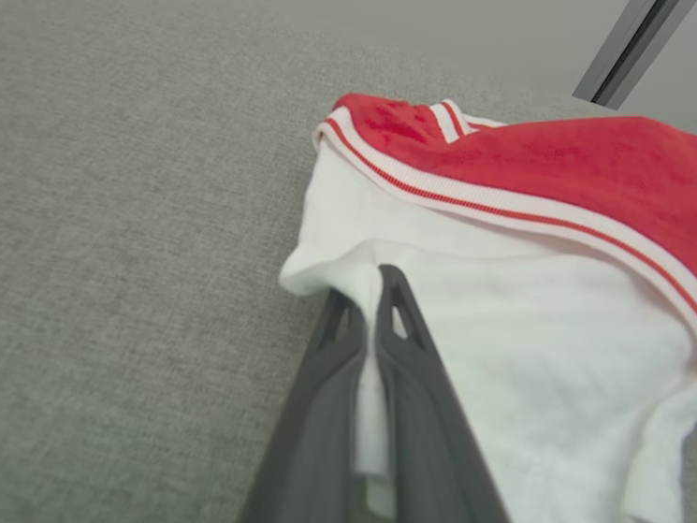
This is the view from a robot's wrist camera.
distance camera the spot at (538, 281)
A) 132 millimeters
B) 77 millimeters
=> A) 132 millimeters
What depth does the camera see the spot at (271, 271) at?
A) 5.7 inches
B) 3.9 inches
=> A) 5.7 inches
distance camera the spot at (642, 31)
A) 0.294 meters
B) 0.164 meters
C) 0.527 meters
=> C) 0.527 meters
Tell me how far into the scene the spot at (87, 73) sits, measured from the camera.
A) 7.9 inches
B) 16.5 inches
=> A) 7.9 inches
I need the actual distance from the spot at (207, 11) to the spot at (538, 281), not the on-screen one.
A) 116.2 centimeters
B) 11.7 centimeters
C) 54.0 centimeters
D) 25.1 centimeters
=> D) 25.1 centimeters
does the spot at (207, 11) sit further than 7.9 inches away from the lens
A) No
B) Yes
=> B) Yes
